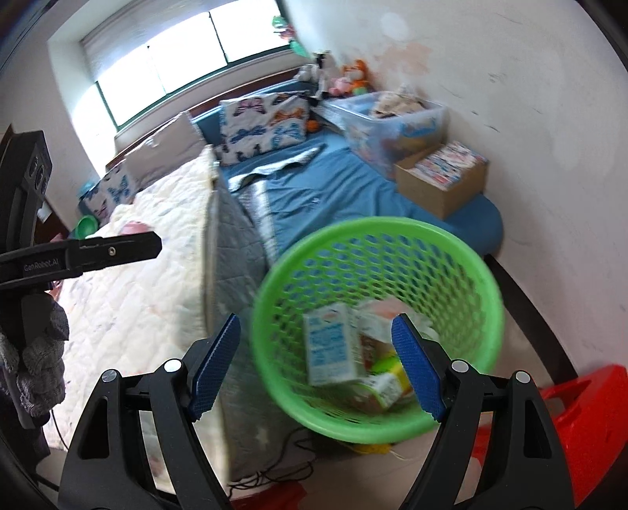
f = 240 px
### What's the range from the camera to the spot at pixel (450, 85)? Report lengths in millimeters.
594

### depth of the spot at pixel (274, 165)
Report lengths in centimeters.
116.5

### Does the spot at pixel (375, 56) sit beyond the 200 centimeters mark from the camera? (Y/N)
N

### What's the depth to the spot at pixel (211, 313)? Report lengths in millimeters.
246

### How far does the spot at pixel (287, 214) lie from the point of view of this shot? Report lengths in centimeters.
86.2

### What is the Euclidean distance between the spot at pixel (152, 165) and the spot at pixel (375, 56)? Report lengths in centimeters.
154.5

